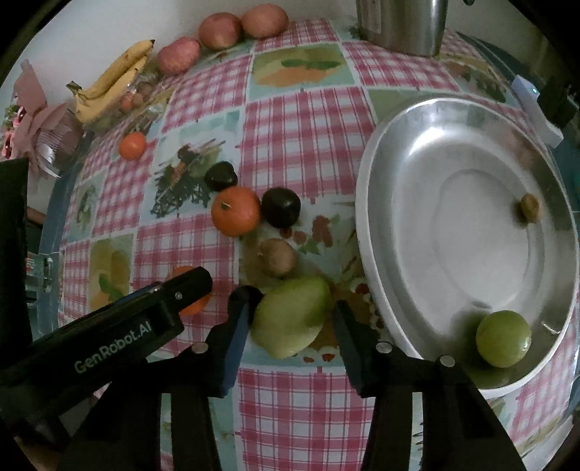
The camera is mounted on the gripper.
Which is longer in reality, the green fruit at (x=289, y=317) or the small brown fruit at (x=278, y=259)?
the green fruit

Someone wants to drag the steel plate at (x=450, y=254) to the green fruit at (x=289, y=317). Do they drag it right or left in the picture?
left

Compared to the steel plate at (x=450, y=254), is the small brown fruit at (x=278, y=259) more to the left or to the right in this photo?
left

